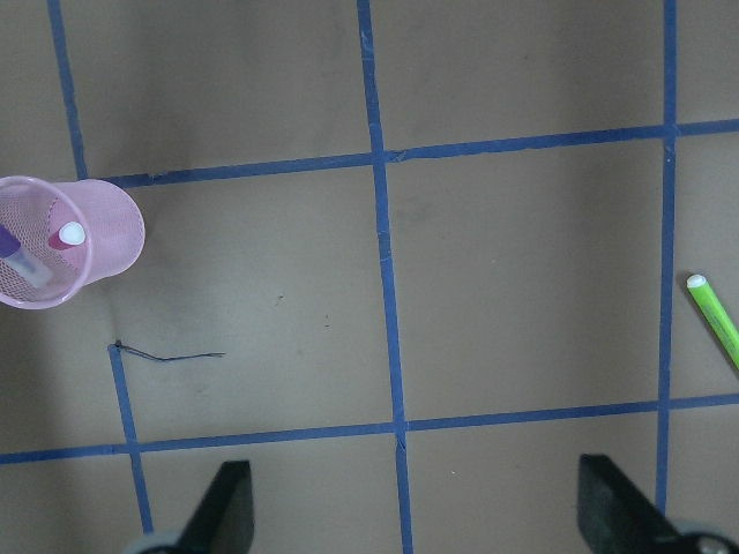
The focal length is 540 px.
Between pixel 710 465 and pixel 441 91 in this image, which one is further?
pixel 710 465

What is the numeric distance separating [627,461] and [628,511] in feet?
1.413

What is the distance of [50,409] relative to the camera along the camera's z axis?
48.7cm

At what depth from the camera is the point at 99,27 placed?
0.422 meters

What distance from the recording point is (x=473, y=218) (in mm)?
449

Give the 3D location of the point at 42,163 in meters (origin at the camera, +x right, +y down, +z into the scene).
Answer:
(-0.273, -0.094, 0.443)

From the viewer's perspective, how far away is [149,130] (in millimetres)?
437

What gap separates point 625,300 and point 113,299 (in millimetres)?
441

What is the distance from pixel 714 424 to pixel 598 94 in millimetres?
312

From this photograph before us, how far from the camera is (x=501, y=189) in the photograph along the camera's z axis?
0.444 m

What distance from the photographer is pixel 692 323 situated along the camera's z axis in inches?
18.27

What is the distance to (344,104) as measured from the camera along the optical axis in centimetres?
43.2

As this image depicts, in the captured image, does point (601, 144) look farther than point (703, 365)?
No

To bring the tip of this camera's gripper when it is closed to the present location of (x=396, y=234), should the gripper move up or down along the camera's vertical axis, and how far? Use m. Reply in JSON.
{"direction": "up", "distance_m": 0.093}

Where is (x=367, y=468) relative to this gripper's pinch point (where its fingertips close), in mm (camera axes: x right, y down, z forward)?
(-16, 118, 335)

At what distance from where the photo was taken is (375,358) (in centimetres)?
47.4

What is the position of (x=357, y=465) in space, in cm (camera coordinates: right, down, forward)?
(-1.3, 17.4, 49.5)

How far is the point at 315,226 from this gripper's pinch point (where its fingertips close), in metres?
0.313

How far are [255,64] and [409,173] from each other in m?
0.150

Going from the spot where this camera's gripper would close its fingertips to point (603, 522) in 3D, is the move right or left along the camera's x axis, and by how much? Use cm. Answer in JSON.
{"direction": "right", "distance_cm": 4.4}

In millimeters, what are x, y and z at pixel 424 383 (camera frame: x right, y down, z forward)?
(47, 95, 478)

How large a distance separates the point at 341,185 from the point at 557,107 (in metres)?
0.184

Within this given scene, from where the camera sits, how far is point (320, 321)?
1.534 feet

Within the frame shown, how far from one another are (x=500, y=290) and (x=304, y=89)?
232mm

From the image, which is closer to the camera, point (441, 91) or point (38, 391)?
point (441, 91)
